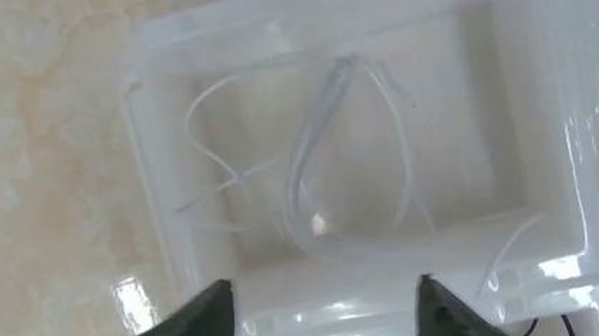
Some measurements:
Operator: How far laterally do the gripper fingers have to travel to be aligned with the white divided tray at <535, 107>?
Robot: 73mm to the right.
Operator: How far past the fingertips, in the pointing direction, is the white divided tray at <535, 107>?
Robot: 76mm.
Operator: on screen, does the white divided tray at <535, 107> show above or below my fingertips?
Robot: Above.
